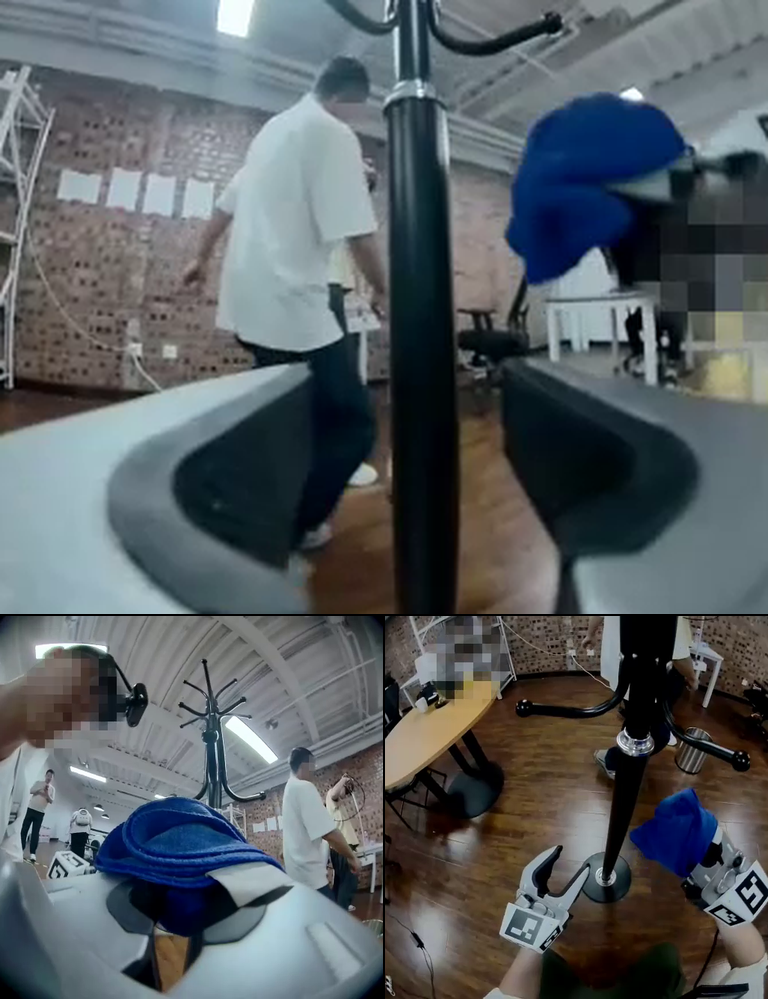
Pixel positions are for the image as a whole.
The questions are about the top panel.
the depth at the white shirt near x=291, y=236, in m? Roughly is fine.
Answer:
0.78
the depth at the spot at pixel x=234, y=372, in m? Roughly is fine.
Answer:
2.41
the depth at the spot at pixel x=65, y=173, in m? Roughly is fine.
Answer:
1.74
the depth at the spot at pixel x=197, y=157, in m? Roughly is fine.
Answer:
2.18
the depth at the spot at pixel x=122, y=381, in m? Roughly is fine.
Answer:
2.04
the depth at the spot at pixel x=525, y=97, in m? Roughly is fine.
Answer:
2.57
